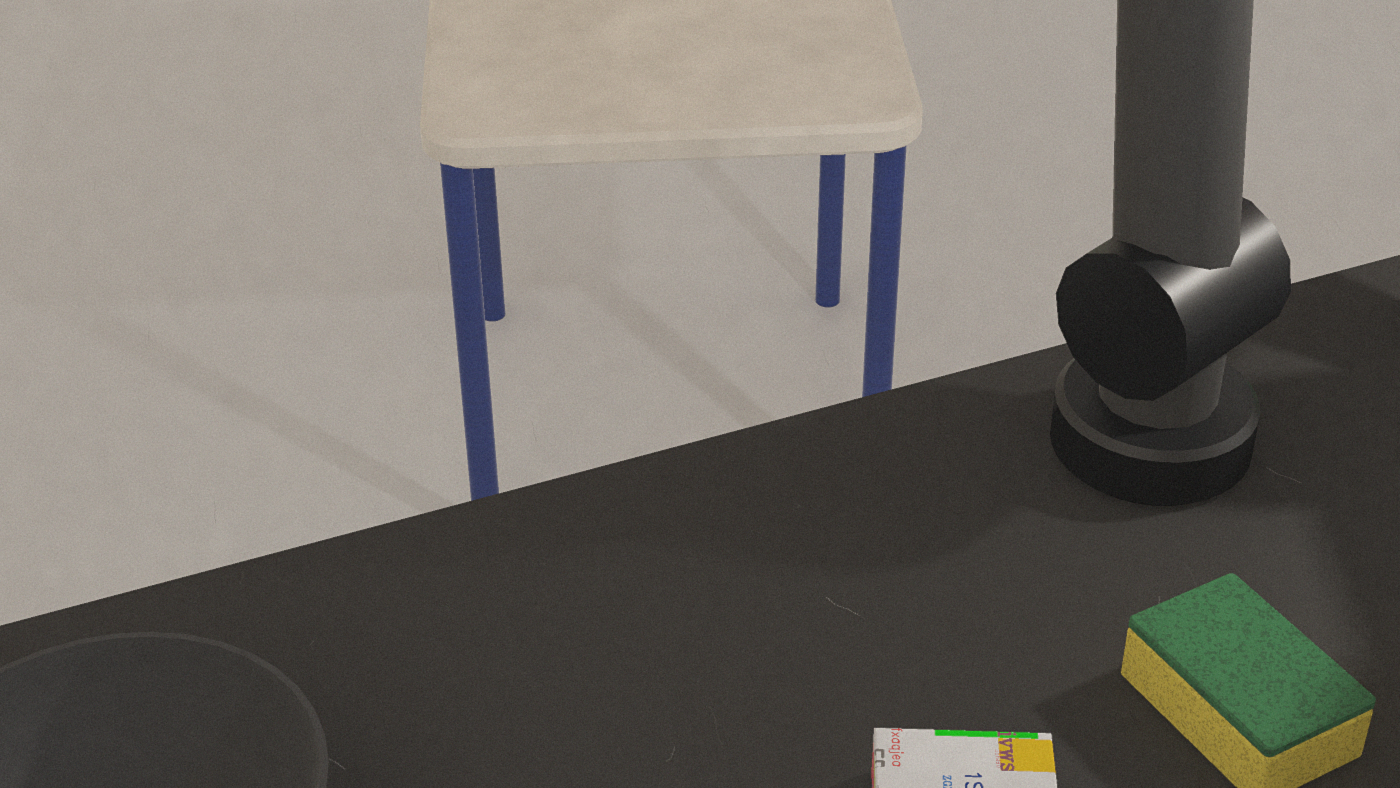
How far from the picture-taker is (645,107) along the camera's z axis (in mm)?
1875

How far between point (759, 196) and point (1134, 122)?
65.30 inches

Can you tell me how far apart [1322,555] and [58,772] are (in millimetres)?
589

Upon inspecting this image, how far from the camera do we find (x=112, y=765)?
0.908m

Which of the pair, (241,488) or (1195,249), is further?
(241,488)

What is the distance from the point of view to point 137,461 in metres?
2.219

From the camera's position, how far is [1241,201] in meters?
1.002

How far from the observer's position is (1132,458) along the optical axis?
3.418 feet

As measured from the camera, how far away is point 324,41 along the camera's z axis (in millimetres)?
2946

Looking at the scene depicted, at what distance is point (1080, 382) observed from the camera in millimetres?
1083

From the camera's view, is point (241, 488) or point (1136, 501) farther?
point (241, 488)

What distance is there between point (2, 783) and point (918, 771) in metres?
0.379

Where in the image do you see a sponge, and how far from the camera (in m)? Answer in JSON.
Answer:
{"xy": [1246, 686], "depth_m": 0.910}

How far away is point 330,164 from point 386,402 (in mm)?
507

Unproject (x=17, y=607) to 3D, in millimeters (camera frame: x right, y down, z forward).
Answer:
(-650, 203, 2044)

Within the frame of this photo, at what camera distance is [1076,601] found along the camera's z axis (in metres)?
1.006

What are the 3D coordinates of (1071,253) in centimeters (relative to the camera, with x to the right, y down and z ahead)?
(43.6, -16.5, 251.7)

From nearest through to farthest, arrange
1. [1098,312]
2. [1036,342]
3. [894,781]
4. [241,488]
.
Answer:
[894,781]
[1098,312]
[241,488]
[1036,342]
